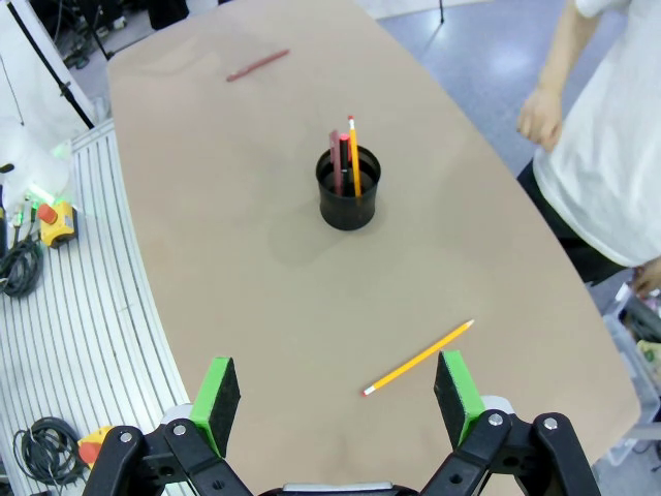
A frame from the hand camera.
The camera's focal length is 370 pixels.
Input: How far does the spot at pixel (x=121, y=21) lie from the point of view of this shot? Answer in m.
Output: Roughly 2.138 m from the viewpoint.
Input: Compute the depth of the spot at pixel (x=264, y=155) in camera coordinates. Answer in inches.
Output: I'd say 23.4 in.
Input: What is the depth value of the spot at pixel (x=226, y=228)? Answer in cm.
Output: About 55.2 cm from the camera.
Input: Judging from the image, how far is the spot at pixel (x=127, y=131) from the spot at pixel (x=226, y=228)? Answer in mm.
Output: Somewhere around 325 mm.
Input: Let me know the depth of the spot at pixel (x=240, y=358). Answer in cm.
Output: About 48.6 cm from the camera.
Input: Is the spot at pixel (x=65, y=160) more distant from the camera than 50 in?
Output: No.
